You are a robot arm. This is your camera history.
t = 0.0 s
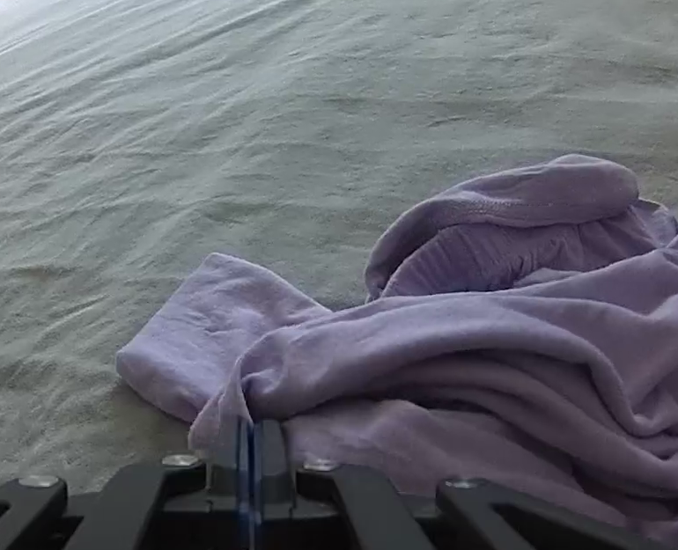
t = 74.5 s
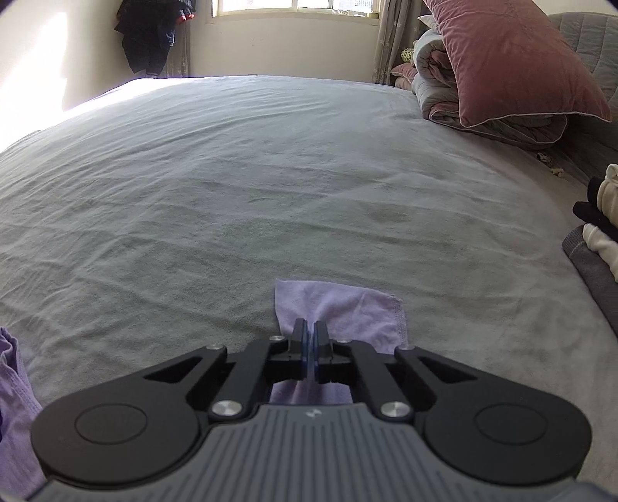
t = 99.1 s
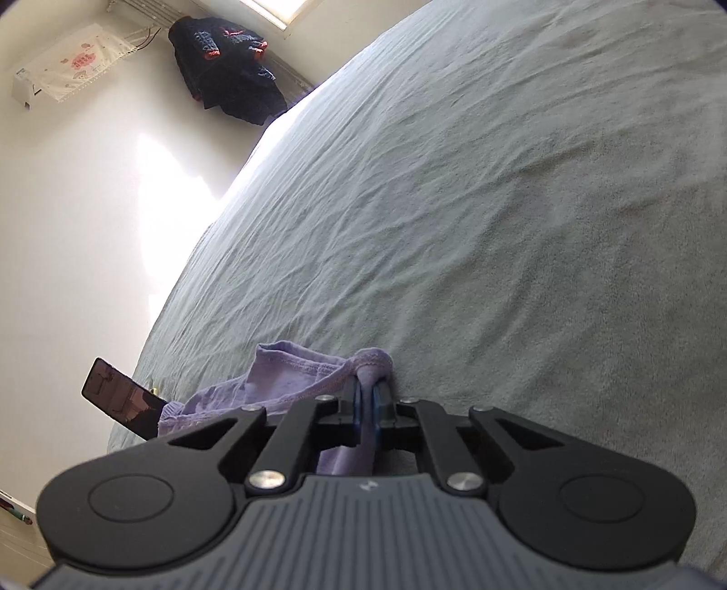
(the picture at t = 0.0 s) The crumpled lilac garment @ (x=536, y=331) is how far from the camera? I'd estimate 145 millimeters.
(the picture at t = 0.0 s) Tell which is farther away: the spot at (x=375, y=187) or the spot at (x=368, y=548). That would be the spot at (x=375, y=187).
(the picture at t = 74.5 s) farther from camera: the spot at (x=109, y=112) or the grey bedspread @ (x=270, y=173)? The spot at (x=109, y=112) is deeper.
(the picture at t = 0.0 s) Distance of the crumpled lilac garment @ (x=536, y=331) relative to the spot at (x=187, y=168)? About 269 millimeters, straight-line.
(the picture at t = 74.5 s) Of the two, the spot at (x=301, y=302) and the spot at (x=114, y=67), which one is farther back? The spot at (x=114, y=67) is farther.
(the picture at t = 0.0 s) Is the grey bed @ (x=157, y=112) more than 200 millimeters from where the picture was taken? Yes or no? Yes.
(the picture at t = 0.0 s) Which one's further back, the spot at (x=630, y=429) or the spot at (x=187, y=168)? The spot at (x=187, y=168) is more distant.
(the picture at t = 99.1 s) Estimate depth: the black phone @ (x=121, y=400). 422 millimeters or so.
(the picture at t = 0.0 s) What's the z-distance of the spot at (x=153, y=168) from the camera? The camera is 375 millimeters from the spot at (x=153, y=168).
